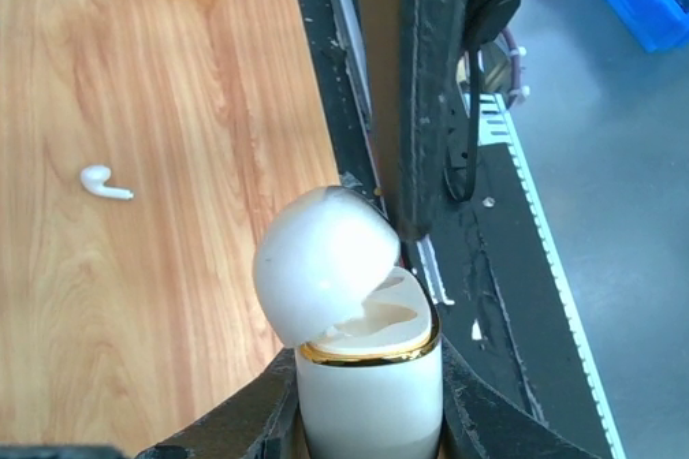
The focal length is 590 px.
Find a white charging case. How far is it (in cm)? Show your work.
Location: (347, 308)
Edges: (297, 364), (436, 319)
Span in pixels = sqrt((436 - 297)**2 + (364 - 319)**2) = 146 px
Actual span ~ 2.1 cm
Depth = focal length * actual span / span in pixels = 590 * 2.1 / 146 = 8.5 cm
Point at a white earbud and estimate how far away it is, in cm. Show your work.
Location: (95, 176)
Edges: (86, 167), (117, 198)
Span in pixels = sqrt((117 - 86)**2 + (198 - 167)**2) = 44 px
Actual span ~ 2.6 cm
Depth = focal length * actual span / span in pixels = 590 * 2.6 / 44 = 34.9 cm
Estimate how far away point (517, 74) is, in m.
0.519
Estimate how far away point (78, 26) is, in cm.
40.0
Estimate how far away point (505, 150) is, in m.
0.489
